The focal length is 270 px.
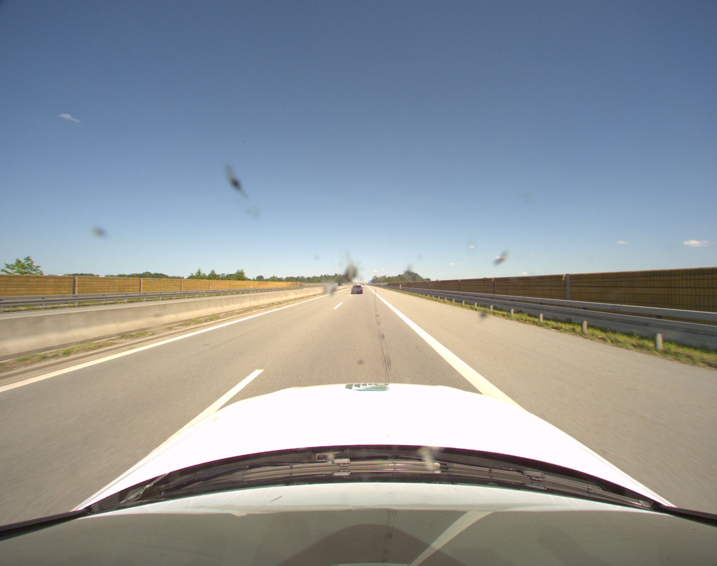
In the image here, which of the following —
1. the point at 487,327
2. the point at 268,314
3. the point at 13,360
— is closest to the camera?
the point at 13,360

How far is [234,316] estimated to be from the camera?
13.3 metres

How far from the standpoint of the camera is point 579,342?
6.68m

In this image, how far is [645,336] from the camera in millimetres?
7715

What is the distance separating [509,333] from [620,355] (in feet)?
8.71

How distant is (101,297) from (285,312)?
1782 cm

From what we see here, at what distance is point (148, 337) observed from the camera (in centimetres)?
805

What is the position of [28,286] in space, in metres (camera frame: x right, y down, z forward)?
(-22.47, 0.32, 17.99)

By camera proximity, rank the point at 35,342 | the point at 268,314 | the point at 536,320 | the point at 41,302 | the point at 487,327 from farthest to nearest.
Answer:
1. the point at 41,302
2. the point at 268,314
3. the point at 536,320
4. the point at 487,327
5. the point at 35,342

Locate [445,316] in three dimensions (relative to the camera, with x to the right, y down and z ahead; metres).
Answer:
(3.69, 1.58, 12.11)

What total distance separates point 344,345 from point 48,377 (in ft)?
17.5

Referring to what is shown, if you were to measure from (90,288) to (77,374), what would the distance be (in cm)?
2456

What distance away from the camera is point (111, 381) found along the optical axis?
14.3 ft

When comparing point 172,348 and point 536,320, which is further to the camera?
point 536,320

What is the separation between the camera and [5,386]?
13.7 feet

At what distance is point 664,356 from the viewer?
5.41m

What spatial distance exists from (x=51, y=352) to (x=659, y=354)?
13.0 m

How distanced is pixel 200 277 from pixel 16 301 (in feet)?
93.6

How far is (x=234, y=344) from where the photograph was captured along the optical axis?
6956 millimetres

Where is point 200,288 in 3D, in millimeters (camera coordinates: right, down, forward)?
(-22362, 976, 36846)

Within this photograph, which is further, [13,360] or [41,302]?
[41,302]

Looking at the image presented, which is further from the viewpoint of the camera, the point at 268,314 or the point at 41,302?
the point at 41,302

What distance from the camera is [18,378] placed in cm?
452
